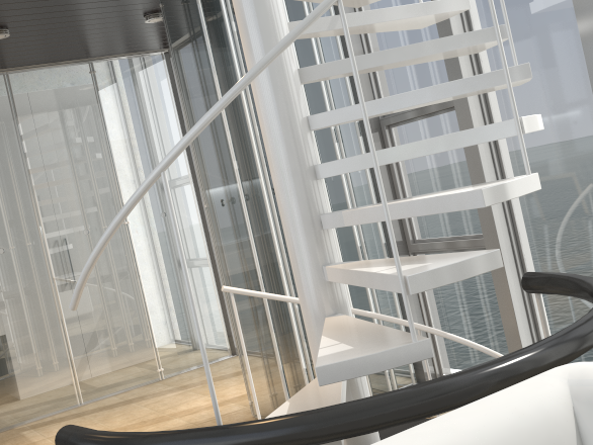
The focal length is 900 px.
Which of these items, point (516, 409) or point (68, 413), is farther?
point (68, 413)

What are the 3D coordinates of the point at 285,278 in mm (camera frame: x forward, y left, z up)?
(5013, 58, -311)

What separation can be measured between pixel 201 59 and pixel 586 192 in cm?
222

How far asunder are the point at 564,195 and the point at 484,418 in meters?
2.31

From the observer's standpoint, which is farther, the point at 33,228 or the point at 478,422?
the point at 33,228

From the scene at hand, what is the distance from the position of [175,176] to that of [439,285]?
5.16m

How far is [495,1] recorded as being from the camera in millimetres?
4328

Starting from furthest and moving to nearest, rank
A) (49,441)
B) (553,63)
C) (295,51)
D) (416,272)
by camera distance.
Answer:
(49,441) → (295,51) → (553,63) → (416,272)

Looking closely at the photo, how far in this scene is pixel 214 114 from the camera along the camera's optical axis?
8.77ft

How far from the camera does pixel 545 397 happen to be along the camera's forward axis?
87.5 inches

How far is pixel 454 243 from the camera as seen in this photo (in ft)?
16.3

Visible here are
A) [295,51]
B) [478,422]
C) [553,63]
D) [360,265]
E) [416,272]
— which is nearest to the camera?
[478,422]

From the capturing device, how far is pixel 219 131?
501 centimetres

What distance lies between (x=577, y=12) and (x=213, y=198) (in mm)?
2446

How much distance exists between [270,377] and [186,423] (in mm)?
959

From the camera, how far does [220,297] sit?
308 inches

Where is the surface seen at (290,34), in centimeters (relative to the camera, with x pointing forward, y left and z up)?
(264, 2, 56)

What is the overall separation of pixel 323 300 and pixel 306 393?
0.46 metres

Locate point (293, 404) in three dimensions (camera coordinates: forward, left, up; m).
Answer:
(3.14, 0.01, -0.63)

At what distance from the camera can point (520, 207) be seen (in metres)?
4.50

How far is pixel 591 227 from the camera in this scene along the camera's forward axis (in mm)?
4116

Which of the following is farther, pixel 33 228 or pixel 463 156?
pixel 33 228

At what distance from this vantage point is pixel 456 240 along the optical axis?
4.97 meters
